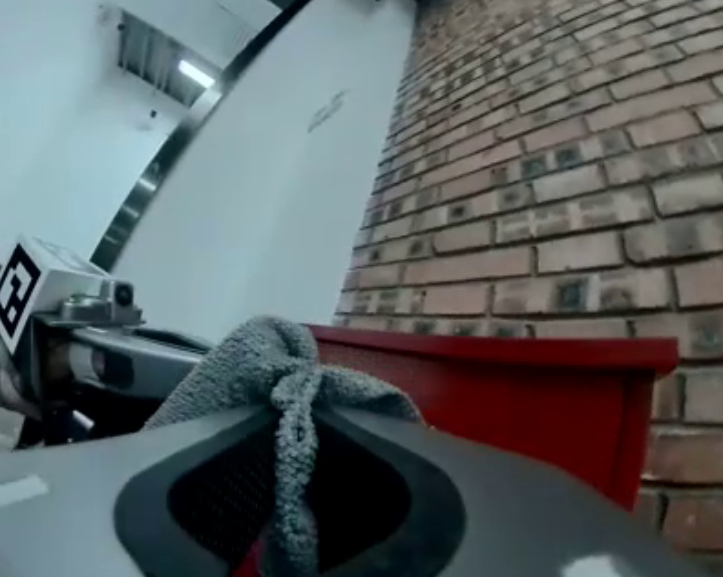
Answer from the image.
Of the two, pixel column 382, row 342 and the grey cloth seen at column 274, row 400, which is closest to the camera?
the grey cloth seen at column 274, row 400

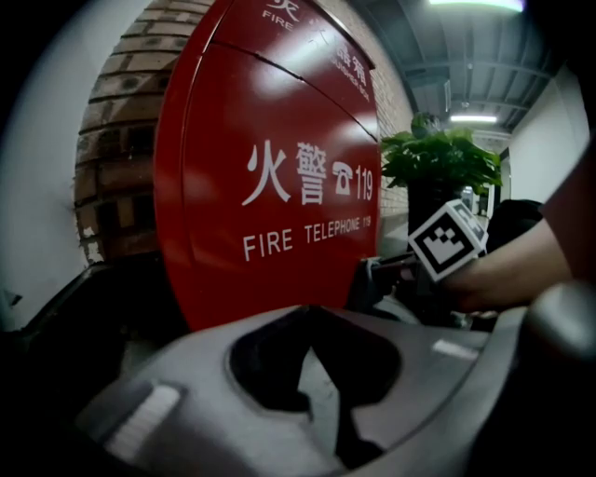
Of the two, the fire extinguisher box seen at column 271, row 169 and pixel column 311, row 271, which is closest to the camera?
the fire extinguisher box seen at column 271, row 169

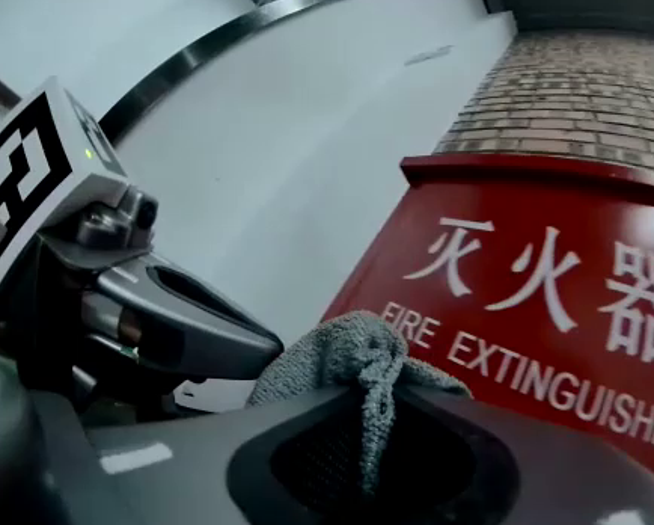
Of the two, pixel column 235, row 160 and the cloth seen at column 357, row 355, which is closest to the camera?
the cloth seen at column 357, row 355

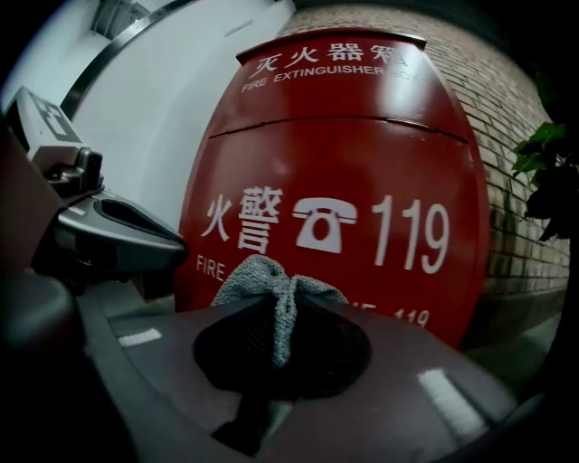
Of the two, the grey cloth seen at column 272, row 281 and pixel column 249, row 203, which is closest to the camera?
the grey cloth seen at column 272, row 281

